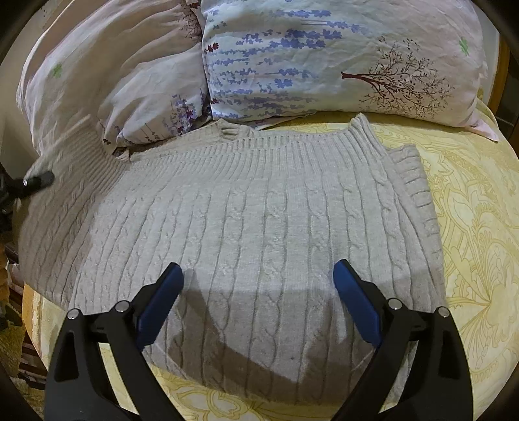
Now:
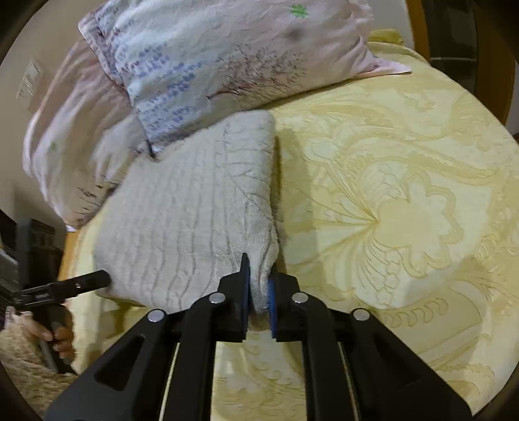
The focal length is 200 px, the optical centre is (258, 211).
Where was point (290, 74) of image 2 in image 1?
[434, 101]
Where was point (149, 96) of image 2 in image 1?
[247, 31]
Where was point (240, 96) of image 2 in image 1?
[377, 93]
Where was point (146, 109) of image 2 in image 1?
[231, 49]
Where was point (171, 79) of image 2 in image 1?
[301, 24]
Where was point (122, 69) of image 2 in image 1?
out of view
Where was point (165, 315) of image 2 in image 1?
on the gripper
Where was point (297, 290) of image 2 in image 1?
on the gripper
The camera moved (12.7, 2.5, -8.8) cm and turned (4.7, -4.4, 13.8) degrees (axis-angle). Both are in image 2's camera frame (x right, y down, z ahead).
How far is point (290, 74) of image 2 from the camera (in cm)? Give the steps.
Match in image 1: (434, 101)
Lens distortion: too large to triangulate
Depth ~ 21.1 cm
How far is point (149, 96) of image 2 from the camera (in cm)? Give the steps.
Match in image 1: (247, 31)
Lens distortion: too large to triangulate
Depth ~ 23.0 cm
